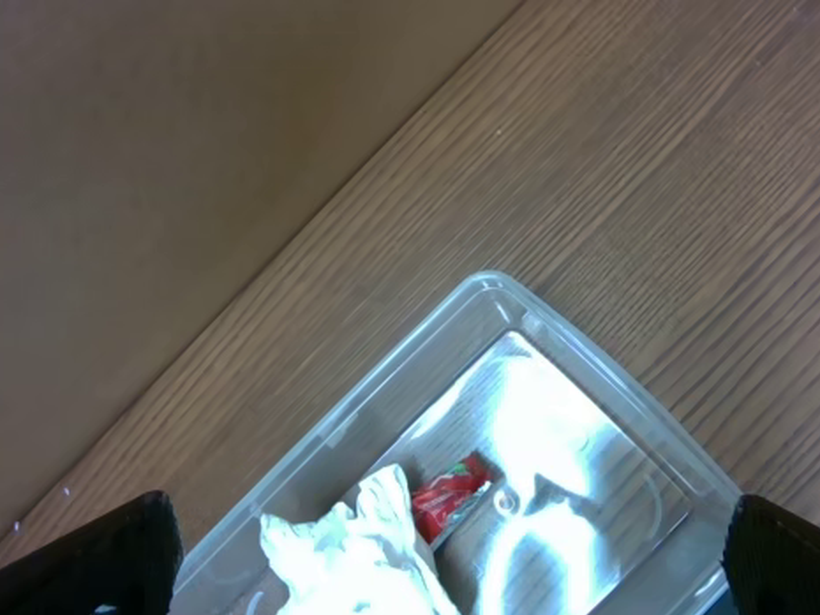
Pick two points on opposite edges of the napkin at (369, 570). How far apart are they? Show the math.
Physical span ≈ 9.5 cm
Endpoints: (283, 605), (426, 549)
Span in pixels = √((426 − 283)² + (605 − 549)²) = 154 px
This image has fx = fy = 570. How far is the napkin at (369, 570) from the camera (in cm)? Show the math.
Depth = focal length × physical span / span in pixels = 570 × 9.5 / 154 = 35.2 cm
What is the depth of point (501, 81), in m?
0.437
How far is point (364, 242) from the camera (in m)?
0.436
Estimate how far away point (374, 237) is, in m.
0.434
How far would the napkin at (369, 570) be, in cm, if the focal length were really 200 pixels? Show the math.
Depth = focal length × physical span / span in pixels = 200 × 9.5 / 154 = 12.3 cm
